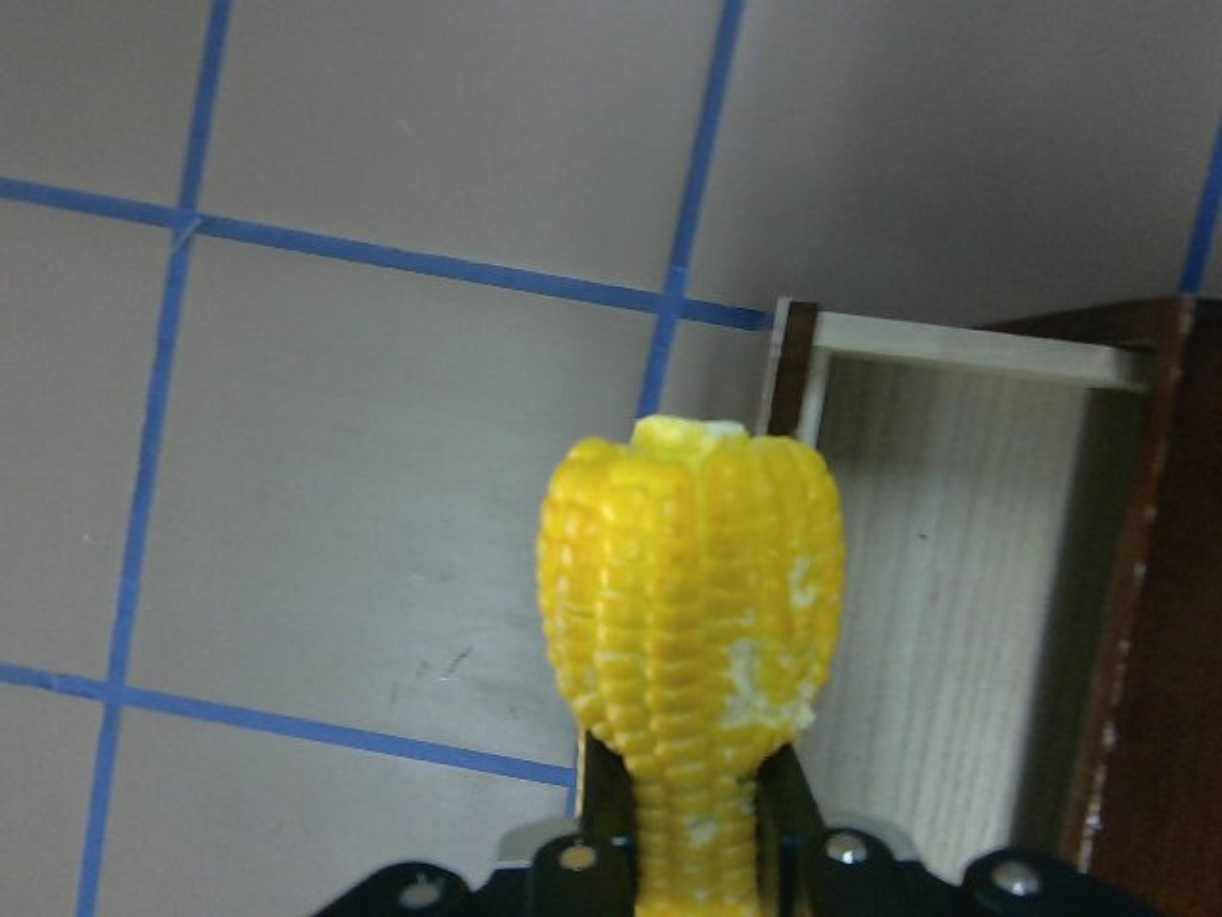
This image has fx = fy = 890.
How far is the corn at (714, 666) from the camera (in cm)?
14.0
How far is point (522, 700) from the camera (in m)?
0.46
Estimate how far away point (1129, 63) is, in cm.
41.2
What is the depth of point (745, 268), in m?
0.43
